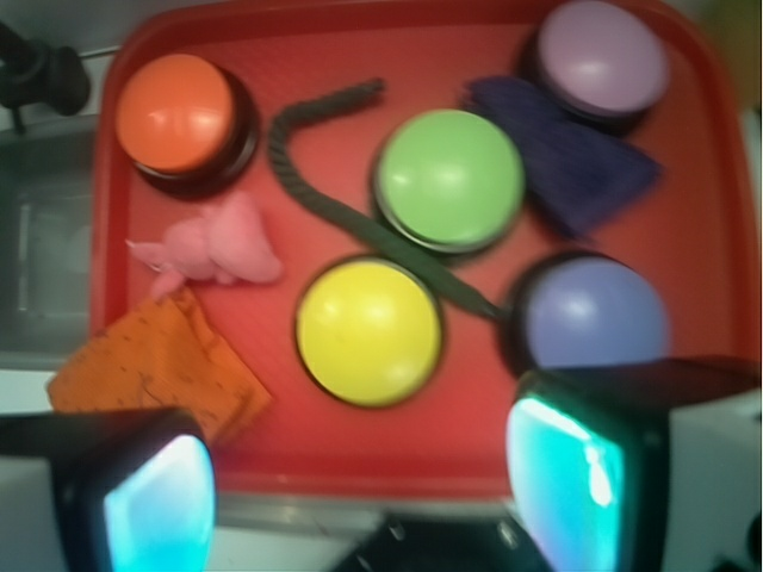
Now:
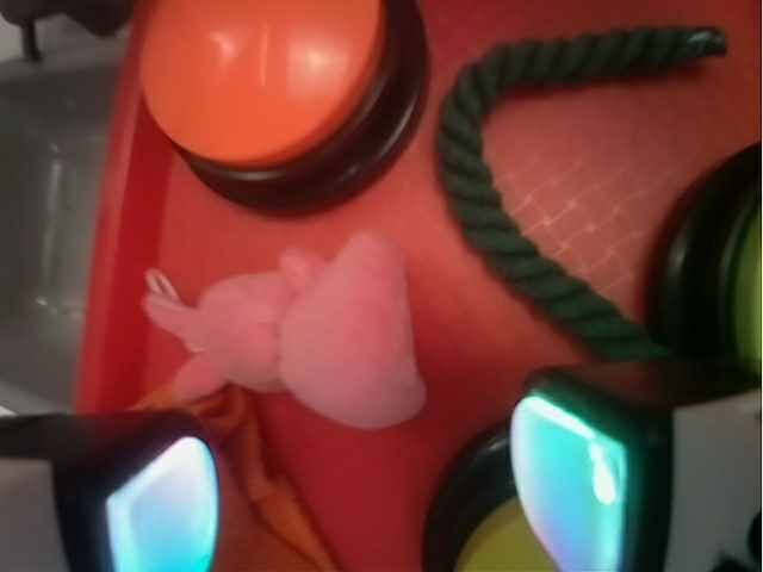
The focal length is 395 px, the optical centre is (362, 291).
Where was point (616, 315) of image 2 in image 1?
[351, 209]
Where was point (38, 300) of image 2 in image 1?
[20, 308]
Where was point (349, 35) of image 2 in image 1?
[217, 109]
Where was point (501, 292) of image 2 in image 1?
[308, 214]
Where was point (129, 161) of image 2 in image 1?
[107, 182]
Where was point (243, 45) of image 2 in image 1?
[166, 118]
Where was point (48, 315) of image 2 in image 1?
[29, 318]
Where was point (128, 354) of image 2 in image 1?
[116, 291]
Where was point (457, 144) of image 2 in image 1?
[275, 151]
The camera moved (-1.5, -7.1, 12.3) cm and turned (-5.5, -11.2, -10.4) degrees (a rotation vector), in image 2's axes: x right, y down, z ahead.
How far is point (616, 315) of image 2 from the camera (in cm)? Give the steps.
In image 1: (351, 209)
Lens distortion: too large to triangulate
Depth by eye ~ 9.4 cm
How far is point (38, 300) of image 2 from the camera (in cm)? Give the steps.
In image 1: (20, 308)
Lens distortion: too large to triangulate
Depth by eye ~ 23.7 cm
